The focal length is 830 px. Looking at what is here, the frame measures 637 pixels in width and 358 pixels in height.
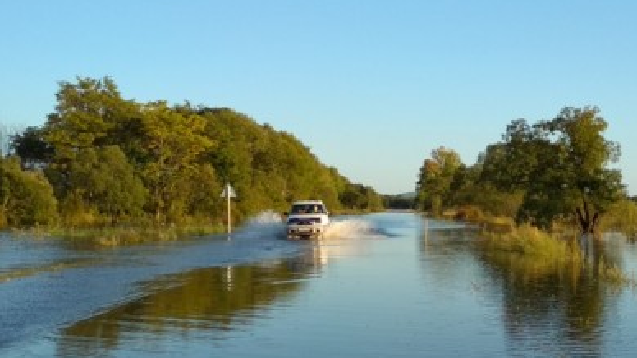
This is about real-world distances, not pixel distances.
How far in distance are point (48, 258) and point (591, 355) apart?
24.5m

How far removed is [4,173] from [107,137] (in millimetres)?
10832

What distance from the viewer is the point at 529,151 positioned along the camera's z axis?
41884 millimetres

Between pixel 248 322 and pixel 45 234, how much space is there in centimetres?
3555

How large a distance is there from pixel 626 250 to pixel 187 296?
2307cm

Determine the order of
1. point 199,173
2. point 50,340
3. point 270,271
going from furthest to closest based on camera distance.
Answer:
1. point 199,173
2. point 270,271
3. point 50,340

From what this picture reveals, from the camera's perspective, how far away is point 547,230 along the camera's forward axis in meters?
43.8

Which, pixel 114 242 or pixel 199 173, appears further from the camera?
pixel 199 173

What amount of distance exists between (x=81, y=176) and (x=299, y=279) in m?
34.6

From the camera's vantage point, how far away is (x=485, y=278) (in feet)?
81.5

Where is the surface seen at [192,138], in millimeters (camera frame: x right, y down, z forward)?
(-9269, -2975, 65178)

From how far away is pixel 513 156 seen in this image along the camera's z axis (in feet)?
142

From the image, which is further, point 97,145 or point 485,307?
point 97,145

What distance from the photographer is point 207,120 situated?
265 ft

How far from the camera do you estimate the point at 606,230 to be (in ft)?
171

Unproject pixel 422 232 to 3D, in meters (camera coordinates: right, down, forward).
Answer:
(8.06, 4.12, 63.64)

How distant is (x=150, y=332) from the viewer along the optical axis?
15.0m

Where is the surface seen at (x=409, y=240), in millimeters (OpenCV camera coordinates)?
(5570, 3760, 50370)

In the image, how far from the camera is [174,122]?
64.5 metres

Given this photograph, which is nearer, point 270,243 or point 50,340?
point 50,340

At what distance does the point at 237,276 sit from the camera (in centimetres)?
2584

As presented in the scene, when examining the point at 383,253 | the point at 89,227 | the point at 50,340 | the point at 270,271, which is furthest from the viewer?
the point at 89,227

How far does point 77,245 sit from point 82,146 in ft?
86.3
